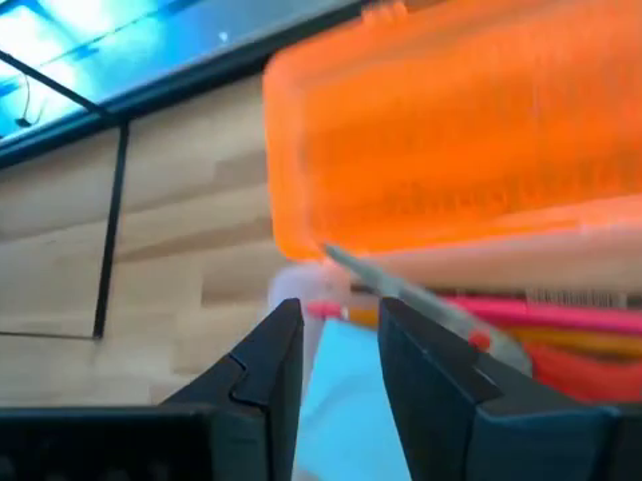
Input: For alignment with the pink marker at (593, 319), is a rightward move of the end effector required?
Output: yes
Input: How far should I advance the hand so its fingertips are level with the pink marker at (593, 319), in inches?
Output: 3.1
